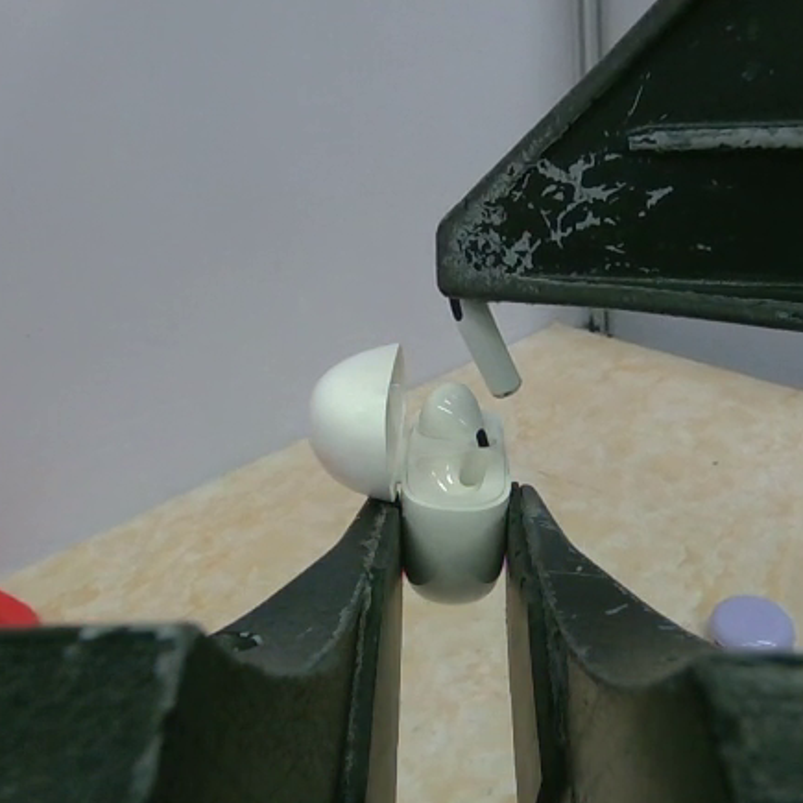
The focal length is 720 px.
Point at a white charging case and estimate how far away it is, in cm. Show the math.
Pixel: (451, 484)
Opposite edges: (348, 358), (501, 562)
Apparent size = sqrt((501 - 348)**2 + (562 - 358)**2) = 255 px
Actual size ~ 4.7 cm
Depth = focal length * actual size / apparent size = 720 * 4.7 / 255 = 13.3 cm
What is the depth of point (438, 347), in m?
0.847
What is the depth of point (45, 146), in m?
0.541
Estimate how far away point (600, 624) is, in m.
0.088
